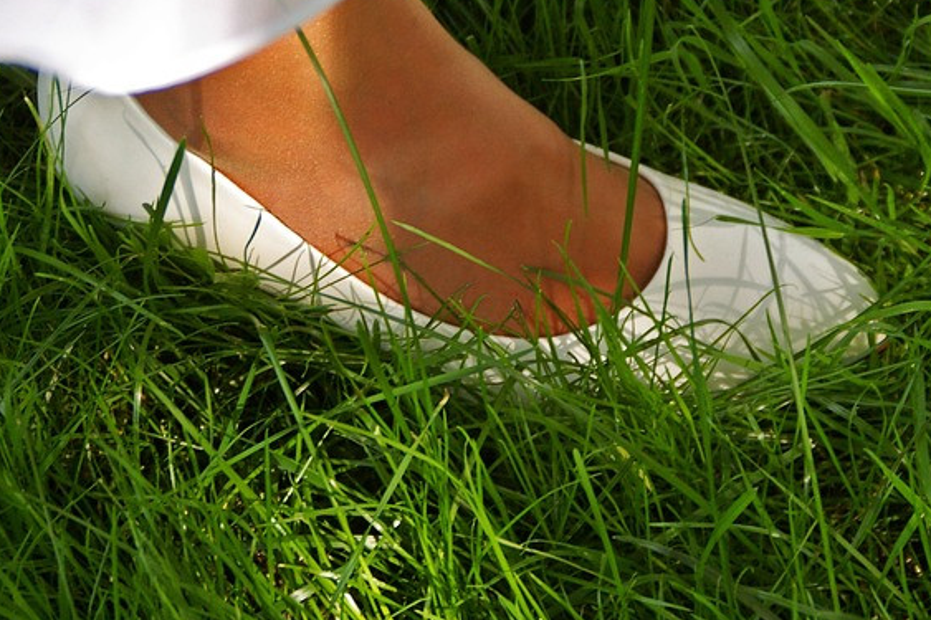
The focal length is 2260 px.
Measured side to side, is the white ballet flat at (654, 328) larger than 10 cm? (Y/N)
N
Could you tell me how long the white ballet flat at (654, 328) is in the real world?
about 24.5 cm
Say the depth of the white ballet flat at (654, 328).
about 65.0 cm
